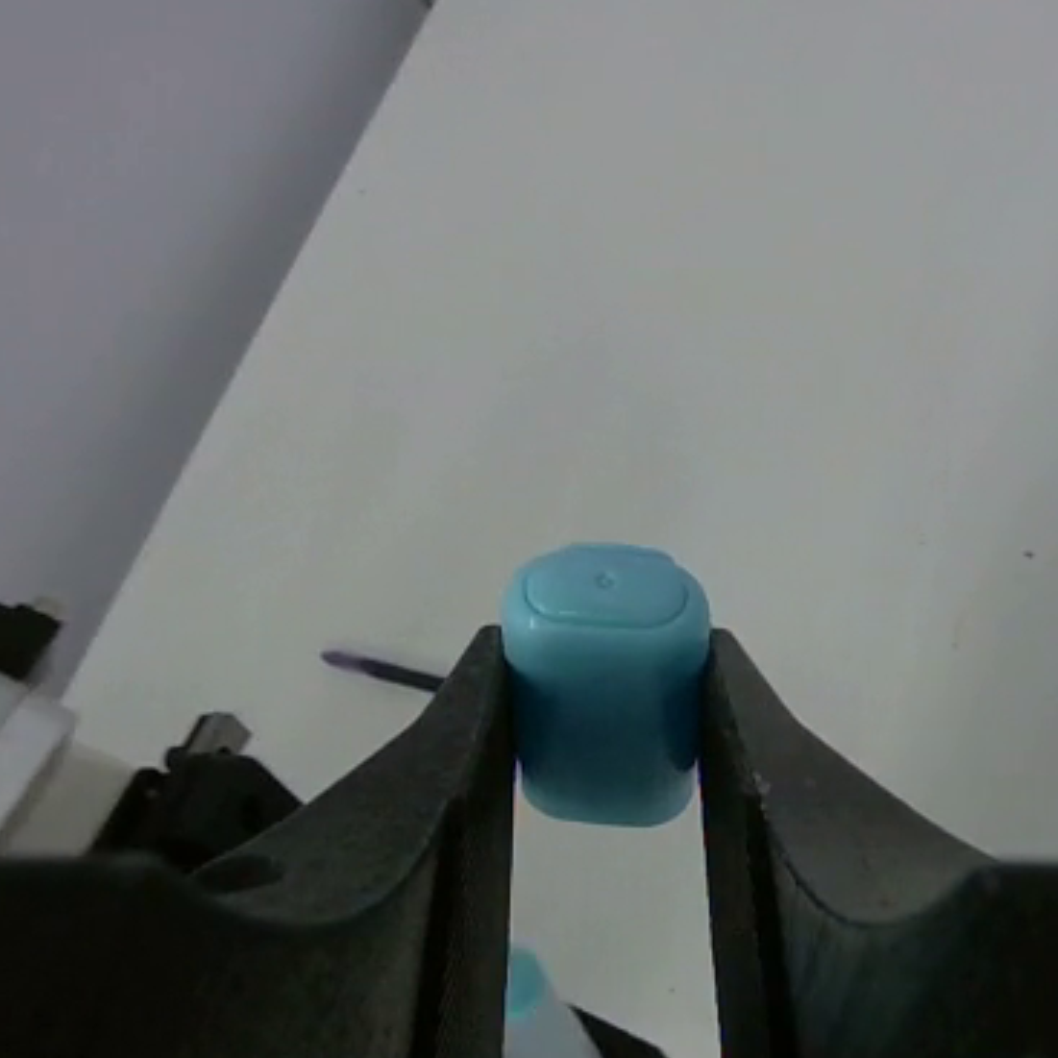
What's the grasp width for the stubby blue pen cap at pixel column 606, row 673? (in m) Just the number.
0.021
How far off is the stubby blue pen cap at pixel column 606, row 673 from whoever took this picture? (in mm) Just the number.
125
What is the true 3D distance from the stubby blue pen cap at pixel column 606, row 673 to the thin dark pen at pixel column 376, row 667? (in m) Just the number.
0.501
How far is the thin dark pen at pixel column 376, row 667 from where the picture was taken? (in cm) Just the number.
60.3
